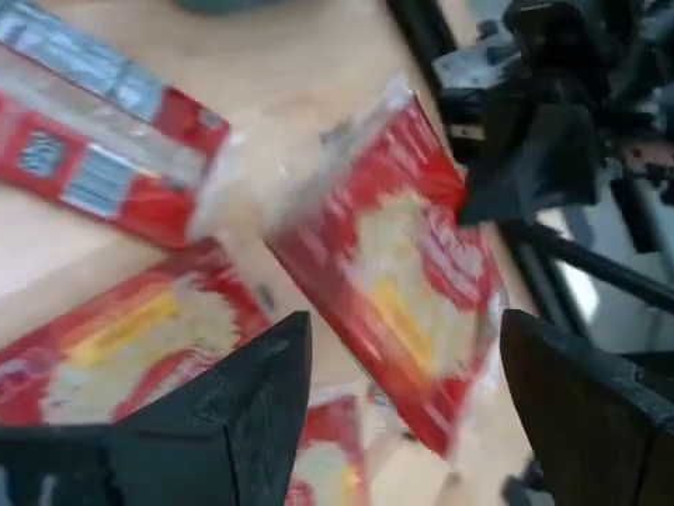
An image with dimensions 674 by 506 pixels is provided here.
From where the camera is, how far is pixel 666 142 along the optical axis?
0.20m

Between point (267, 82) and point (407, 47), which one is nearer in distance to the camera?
point (267, 82)

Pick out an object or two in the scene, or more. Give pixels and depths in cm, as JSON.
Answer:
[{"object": "bag", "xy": [392, 281], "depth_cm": 20.9}]

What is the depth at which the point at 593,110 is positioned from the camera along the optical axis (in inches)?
9.25

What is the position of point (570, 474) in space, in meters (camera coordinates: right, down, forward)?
(0.040, 0.038, 0.074)

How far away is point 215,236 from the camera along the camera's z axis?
31.7cm

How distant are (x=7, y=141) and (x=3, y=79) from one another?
35 mm

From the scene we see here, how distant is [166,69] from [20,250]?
15.6 cm

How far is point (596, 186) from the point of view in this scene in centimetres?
23.4

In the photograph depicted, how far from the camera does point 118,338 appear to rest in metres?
0.26

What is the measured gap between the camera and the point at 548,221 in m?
0.63

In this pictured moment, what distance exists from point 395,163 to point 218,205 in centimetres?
16.4

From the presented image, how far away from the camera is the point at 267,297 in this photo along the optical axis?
1.110ft

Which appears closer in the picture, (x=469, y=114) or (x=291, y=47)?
(x=469, y=114)

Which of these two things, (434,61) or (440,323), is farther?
(434,61)

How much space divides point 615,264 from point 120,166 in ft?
1.63

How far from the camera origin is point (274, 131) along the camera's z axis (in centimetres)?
37.5

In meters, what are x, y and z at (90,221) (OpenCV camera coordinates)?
(-0.145, -0.019, 0.277)
